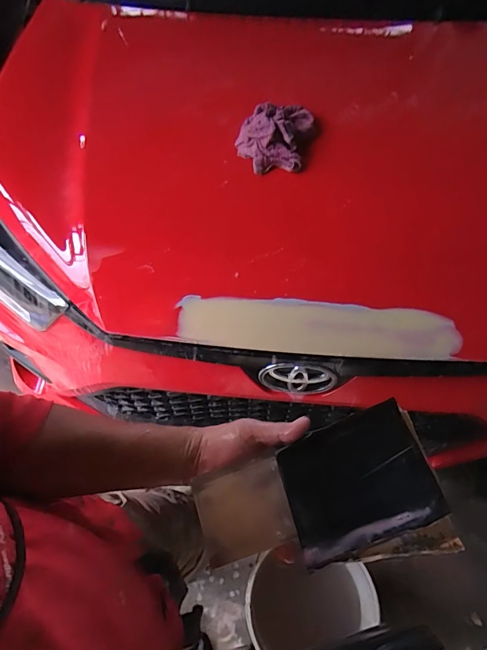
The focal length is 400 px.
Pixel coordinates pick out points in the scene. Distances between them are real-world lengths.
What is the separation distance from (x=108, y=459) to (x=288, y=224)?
0.450m

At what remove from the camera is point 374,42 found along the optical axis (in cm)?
114.6

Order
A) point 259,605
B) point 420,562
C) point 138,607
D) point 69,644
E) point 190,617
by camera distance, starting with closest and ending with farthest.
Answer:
point 69,644 → point 138,607 → point 190,617 → point 259,605 → point 420,562

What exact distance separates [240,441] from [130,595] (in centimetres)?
16.1

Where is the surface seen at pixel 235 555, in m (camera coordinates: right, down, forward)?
(-0.008, 0.214, 0.368)

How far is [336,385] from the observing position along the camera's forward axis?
2.310 ft

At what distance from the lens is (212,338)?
0.651 metres

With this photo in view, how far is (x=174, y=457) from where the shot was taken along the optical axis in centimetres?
42.5

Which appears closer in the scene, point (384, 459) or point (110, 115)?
point (384, 459)

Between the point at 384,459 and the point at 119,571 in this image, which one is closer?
the point at 119,571

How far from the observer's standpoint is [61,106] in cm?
120.9

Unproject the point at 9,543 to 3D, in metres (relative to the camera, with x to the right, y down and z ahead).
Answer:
(-0.150, 0.140, 0.253)

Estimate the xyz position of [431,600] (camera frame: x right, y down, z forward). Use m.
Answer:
(0.555, 0.811, 1.167)

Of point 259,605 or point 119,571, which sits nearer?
point 119,571

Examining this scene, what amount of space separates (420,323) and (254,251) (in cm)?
28.4

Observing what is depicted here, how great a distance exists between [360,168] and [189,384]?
0.498 m

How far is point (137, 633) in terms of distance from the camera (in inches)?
12.94

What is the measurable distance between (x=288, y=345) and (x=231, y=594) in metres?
0.945

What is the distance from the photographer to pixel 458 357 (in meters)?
0.630

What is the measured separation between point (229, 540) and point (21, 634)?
0.180m

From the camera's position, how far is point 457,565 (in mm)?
1223

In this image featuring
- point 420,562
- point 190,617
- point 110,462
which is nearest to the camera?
point 110,462

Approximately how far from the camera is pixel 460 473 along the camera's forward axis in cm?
134.7
